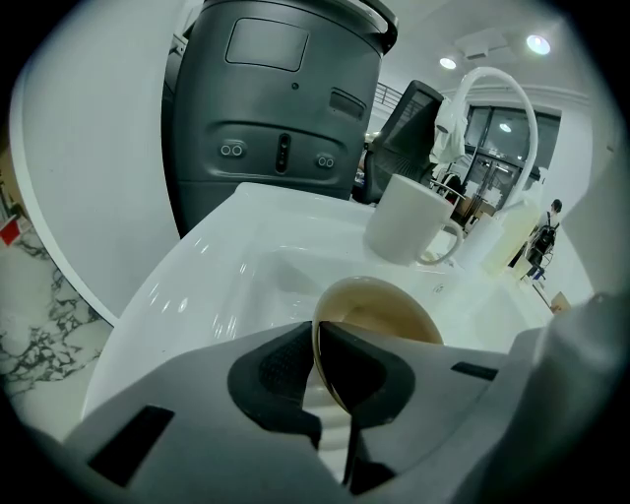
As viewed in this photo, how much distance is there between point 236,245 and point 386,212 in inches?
6.52

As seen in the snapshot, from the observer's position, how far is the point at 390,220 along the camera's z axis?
160 mm

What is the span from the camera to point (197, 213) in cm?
33.5

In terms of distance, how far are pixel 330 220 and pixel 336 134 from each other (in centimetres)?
29.5

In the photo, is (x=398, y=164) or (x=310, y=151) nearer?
(x=310, y=151)

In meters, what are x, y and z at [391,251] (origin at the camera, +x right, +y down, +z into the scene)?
(0.096, 0.000, 0.174)

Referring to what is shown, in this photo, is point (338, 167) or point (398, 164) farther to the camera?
point (398, 164)

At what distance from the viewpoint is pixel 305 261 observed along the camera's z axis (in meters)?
0.15

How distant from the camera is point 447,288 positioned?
0.659ft

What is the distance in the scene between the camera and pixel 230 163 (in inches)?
11.45

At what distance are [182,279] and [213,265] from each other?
0.03m

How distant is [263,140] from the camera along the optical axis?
28.5 centimetres

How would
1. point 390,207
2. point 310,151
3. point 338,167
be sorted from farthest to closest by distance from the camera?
point 338,167 → point 310,151 → point 390,207

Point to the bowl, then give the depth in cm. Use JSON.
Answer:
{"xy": [381, 313], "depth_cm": 13.2}

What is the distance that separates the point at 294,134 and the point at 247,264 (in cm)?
33.9

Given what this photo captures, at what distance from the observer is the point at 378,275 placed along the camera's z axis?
6.88 inches

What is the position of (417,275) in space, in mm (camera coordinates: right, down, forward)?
(152, 35, 192)

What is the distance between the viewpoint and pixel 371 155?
0.62 metres
